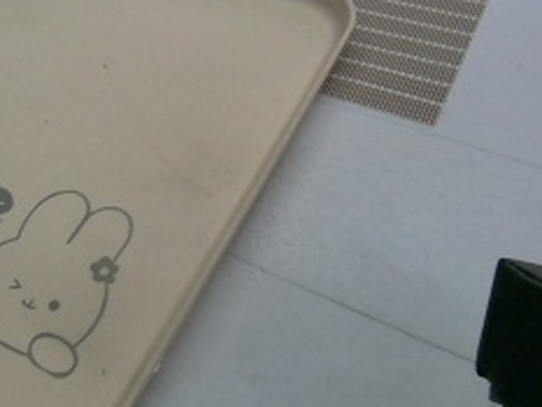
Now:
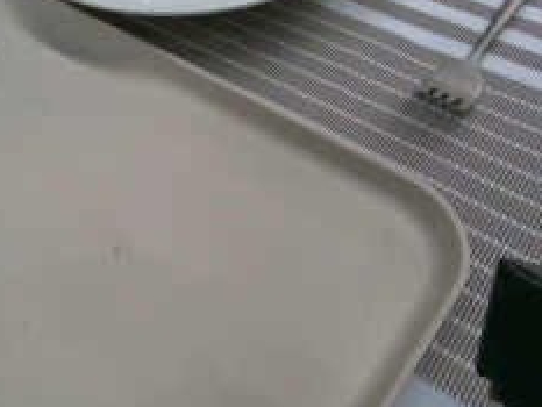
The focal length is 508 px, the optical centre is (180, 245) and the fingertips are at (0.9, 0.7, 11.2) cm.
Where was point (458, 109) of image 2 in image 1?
out of view
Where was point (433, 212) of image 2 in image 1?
out of view
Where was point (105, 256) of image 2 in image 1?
[98, 70]
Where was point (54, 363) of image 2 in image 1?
[73, 137]
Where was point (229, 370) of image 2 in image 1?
[200, 116]
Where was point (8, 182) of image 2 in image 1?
[12, 41]
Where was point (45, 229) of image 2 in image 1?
[48, 63]
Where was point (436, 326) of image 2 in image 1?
[330, 64]
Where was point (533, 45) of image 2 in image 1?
out of view
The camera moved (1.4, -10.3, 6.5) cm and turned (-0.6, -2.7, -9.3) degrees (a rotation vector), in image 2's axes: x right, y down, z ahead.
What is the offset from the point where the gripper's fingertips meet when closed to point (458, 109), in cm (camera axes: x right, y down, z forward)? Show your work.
Same point in image 1: out of view, so can't triangulate
Depth by eye ≈ 22.1 cm
Right of the camera = (x - centre x) × depth / focal length = (458 - 180) × 22.1 / 508 = 12.1 cm
Down from the camera = (y - centre y) × depth / focal length = (109 - 245) × 22.1 / 508 = -5.9 cm
From the fingertips = (right, down, depth) - fingertips = (12.1, -5.9, 22.1) - (0.9, 0.7, 11.2) = (11.2, -6.6, 10.9) cm
Between the fingers? no
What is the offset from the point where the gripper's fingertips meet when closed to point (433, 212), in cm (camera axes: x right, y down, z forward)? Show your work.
Same point in image 1: out of view, so can't triangulate
Depth by eye ≈ 18.5 cm
Right of the camera = (x - centre x) × depth / focal length = (433 - 180) × 18.5 / 508 = 9.2 cm
Down from the camera = (y - centre y) × depth / focal length = (212 - 245) × 18.5 / 508 = -1.2 cm
From the fingertips = (right, down, depth) - fingertips = (9.2, -1.2, 18.5) - (0.9, 0.7, 11.2) = (8.3, -1.9, 7.3) cm
Between the fingers? no
